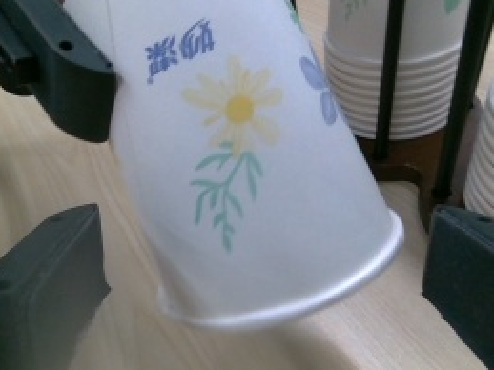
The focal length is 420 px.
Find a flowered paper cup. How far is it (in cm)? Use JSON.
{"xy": [273, 227], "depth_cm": 9.0}
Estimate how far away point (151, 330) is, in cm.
18.1
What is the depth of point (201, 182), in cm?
9.1
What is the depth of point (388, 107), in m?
0.195
